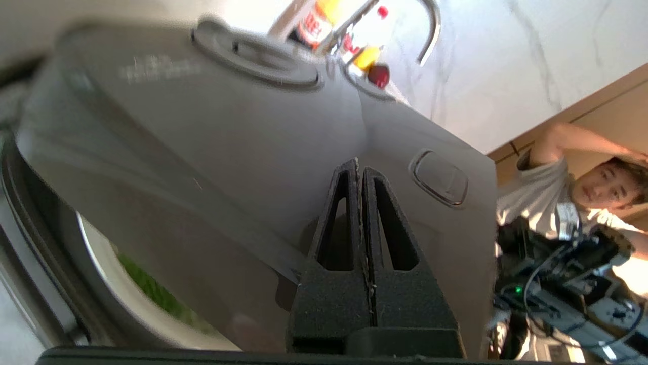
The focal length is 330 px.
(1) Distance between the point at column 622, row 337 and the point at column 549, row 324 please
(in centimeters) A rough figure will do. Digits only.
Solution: 9
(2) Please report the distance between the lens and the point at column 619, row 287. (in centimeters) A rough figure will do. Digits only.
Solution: 48
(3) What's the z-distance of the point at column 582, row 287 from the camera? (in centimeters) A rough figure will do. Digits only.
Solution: 49
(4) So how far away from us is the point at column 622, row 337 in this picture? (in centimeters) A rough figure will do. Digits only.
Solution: 48
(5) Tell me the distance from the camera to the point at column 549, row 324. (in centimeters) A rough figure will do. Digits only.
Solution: 53
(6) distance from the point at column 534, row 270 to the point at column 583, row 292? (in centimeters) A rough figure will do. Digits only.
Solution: 8
